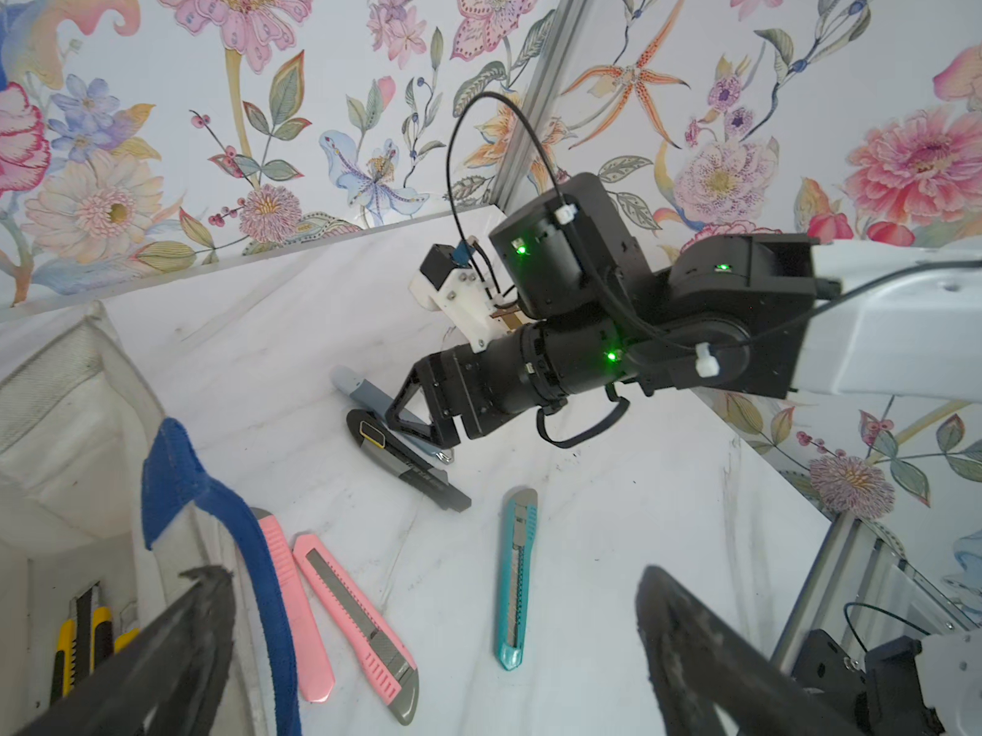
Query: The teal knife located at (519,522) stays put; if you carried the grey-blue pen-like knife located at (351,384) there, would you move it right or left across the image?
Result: right
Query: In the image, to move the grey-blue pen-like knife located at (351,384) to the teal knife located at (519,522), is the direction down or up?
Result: down
